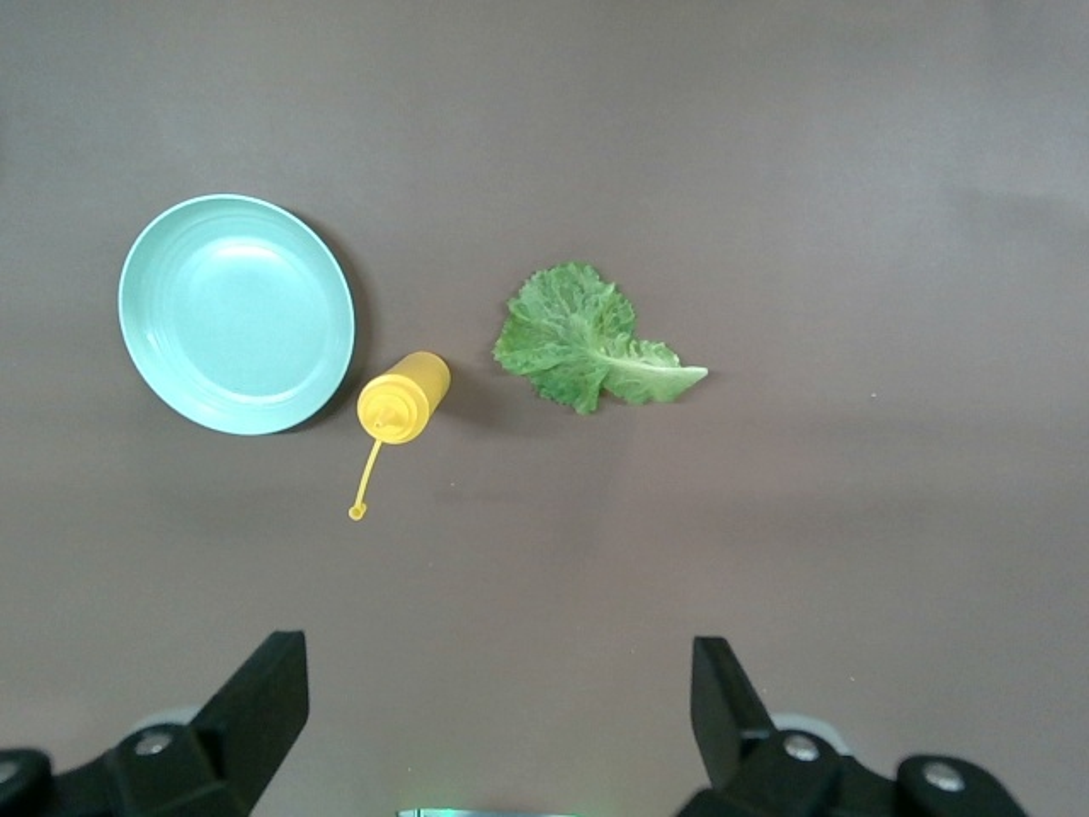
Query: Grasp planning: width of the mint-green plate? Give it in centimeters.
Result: 19.6
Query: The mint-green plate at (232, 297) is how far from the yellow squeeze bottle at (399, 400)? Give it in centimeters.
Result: 23.5
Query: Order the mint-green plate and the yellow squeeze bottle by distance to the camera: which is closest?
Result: yellow squeeze bottle
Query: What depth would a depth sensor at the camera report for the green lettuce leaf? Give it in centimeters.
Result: 54.9
